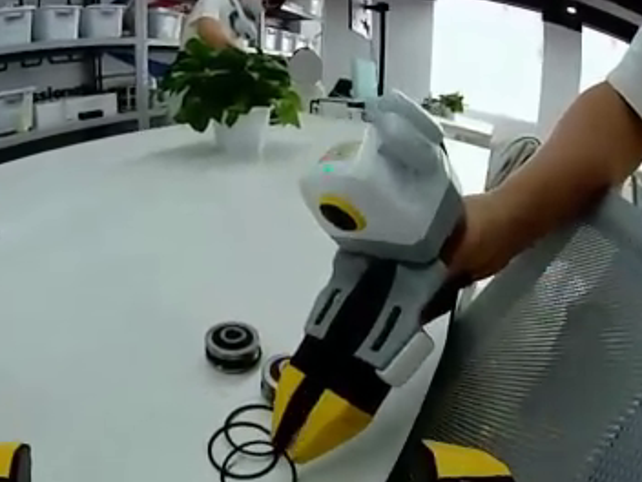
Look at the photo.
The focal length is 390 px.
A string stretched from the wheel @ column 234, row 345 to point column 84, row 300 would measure seventeen centimetres.
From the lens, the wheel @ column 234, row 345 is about twenty-seven centimetres away.
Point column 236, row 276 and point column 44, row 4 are two hundred ninety centimetres apart.
